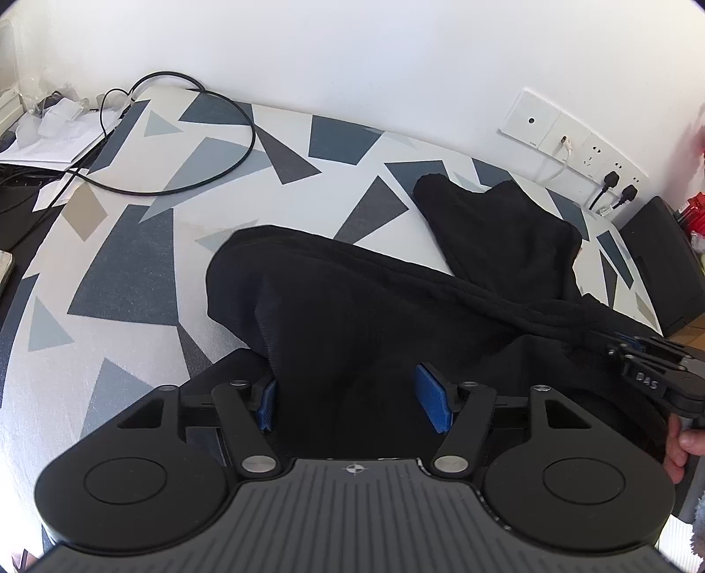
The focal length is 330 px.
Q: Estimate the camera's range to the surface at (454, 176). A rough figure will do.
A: 45 centimetres
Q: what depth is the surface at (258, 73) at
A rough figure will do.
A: 39 centimetres
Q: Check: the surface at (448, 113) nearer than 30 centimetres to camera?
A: nope
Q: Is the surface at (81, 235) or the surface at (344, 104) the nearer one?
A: the surface at (81, 235)
